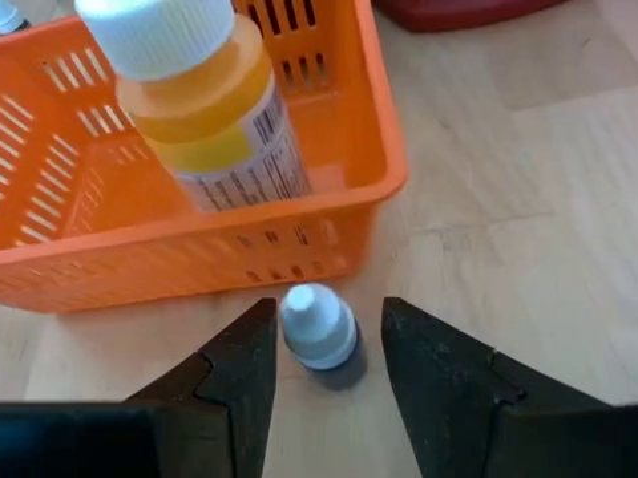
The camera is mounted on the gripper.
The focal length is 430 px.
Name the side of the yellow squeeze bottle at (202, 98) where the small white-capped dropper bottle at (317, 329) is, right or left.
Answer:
right
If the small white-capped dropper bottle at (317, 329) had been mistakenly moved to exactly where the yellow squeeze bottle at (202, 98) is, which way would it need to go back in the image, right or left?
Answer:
right
